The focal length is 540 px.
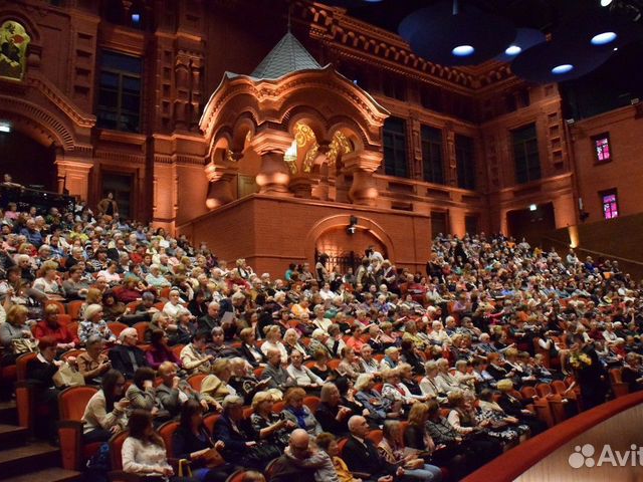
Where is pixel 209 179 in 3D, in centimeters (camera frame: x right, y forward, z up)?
(-325, 1563, 179)

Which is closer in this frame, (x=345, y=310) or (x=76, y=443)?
(x=76, y=443)

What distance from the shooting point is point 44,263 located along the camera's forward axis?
7.60 metres

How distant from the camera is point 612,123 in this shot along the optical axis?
21.0 meters

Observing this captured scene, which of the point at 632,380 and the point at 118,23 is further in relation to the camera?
the point at 118,23

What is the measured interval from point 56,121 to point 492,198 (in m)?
17.4

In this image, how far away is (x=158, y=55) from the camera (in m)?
16.1

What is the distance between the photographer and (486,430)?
637 cm

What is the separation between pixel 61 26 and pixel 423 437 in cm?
1454

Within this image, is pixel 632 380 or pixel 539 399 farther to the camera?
pixel 632 380

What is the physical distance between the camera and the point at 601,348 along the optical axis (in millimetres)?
10260

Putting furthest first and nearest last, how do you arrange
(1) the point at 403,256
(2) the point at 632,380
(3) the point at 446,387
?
(1) the point at 403,256 → (2) the point at 632,380 → (3) the point at 446,387

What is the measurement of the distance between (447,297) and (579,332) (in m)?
3.62

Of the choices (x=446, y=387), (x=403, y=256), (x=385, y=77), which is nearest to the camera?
(x=446, y=387)

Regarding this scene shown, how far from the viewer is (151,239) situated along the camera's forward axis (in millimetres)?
12178

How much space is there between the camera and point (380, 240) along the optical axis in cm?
1452

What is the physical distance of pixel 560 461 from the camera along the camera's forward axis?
5.11 meters

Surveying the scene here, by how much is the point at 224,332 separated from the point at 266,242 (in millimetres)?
5051

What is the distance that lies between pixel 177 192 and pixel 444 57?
10424mm

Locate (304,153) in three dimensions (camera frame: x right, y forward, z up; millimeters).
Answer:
(-485, 15776, 2564)

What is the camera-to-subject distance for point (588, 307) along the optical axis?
13.7 meters

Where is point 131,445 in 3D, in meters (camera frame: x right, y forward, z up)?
(-1.35, 3.81, -1.45)

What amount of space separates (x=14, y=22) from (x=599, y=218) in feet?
67.5
